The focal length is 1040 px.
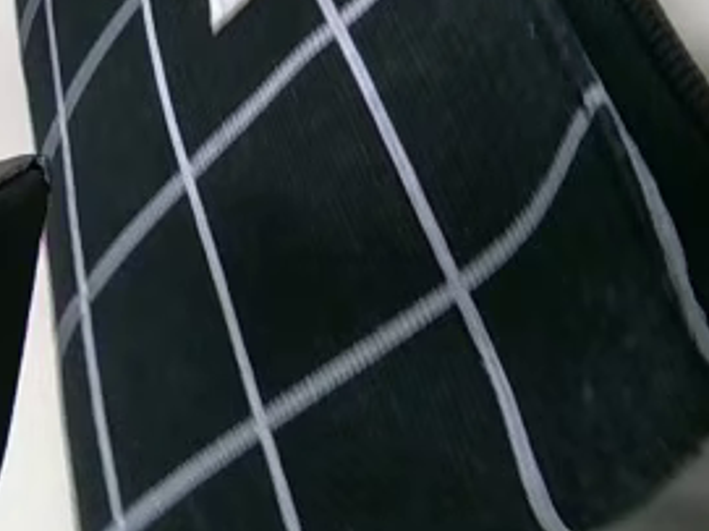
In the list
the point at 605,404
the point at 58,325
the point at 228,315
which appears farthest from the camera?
the point at 58,325

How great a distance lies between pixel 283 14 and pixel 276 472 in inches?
2.24

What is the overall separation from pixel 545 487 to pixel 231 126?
0.06 meters

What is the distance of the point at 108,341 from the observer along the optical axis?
5.76 inches

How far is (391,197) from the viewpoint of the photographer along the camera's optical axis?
0.11 m

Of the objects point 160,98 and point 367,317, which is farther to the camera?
point 160,98

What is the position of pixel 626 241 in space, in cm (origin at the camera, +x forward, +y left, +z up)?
(9.0, -2.3, 0.2)

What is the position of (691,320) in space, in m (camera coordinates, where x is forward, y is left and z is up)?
(0.086, -0.028, -0.004)

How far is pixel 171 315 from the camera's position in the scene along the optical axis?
0.446ft

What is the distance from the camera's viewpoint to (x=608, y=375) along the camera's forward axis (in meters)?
0.09

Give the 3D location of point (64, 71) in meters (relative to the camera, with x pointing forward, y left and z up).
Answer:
(0.173, 0.051, 0.034)

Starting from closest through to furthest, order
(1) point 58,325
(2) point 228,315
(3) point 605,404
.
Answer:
(3) point 605,404 < (2) point 228,315 < (1) point 58,325

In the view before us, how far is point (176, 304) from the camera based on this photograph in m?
0.14

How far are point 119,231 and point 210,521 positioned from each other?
47 mm

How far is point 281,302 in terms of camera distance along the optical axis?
0.396 feet

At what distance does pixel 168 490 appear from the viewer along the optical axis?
13.0cm

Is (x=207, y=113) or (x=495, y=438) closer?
(x=495, y=438)

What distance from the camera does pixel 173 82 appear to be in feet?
0.48

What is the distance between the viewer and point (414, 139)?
0.11 metres

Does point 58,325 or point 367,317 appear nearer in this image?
point 367,317

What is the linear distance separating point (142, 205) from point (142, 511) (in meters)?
0.04

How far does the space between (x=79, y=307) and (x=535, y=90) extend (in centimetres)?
8.4
